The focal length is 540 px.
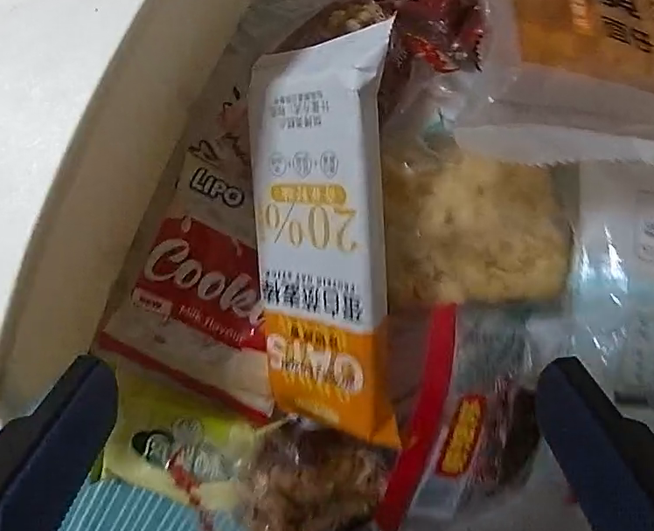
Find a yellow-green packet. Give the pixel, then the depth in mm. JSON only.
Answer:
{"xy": [169, 448], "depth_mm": 186}

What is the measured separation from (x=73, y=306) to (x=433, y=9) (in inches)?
6.50

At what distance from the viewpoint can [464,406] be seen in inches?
7.14

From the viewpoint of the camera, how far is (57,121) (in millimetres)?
199

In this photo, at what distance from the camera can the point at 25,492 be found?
0.228 feet

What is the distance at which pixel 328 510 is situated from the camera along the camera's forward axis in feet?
0.581

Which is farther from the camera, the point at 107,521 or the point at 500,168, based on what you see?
the point at 107,521

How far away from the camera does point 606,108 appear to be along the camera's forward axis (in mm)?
138

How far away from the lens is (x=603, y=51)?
139 millimetres

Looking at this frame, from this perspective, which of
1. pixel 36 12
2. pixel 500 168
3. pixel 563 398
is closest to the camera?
pixel 563 398

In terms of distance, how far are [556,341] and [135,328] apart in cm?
15.4

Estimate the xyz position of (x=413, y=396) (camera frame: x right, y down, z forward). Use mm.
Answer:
(29, 44, 177)

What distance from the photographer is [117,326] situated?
0.186m

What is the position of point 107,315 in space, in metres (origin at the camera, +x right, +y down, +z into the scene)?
(-0.080, 0.019, 0.185)

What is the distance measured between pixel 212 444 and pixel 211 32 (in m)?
0.144

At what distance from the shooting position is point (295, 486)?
0.175 m

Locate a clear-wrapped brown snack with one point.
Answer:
[313,483]

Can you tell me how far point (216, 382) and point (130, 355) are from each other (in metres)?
0.033
